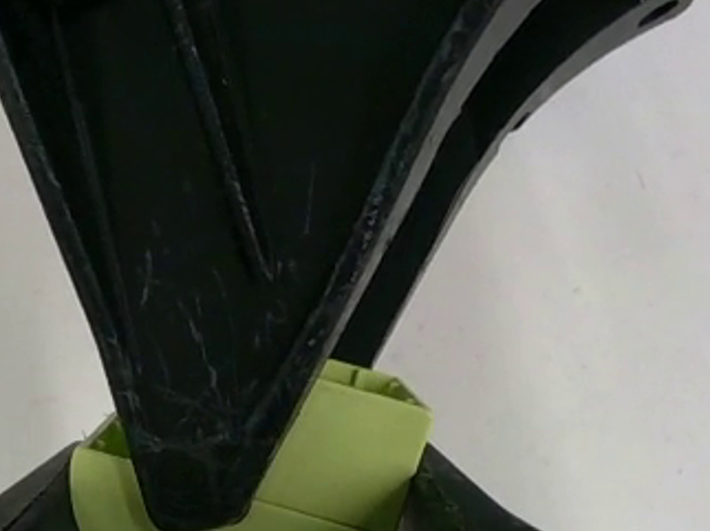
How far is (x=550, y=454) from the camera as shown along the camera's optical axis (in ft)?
1.28

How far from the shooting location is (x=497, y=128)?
0.16 meters

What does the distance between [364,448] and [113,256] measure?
1.73 inches

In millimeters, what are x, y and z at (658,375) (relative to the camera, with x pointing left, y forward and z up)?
(-144, 424, -53)

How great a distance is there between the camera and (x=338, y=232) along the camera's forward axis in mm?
109

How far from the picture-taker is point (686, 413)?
0.42 metres

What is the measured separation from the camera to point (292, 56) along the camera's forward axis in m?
0.11

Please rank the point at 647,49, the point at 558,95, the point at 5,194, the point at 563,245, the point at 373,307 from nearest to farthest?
the point at 373,307, the point at 5,194, the point at 563,245, the point at 558,95, the point at 647,49

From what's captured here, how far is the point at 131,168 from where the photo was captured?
11.1 cm

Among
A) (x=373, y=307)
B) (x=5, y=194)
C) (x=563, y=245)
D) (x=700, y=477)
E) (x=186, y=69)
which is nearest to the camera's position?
(x=186, y=69)

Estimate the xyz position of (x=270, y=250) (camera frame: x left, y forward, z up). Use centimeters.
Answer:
(1.1, 11.0, 0.2)

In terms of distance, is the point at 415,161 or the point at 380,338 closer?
the point at 415,161

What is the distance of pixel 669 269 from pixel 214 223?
1.265ft

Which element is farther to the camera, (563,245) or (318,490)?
(563,245)

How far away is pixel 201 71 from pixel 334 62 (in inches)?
0.64

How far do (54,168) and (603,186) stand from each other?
396 mm

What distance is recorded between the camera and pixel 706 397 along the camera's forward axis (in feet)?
1.40

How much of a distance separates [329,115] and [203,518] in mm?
54

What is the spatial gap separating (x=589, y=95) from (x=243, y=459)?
42.2 cm

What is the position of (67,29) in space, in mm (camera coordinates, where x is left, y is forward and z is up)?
(37, 112, 30)

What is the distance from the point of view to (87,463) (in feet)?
0.39

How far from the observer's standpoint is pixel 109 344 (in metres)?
0.11
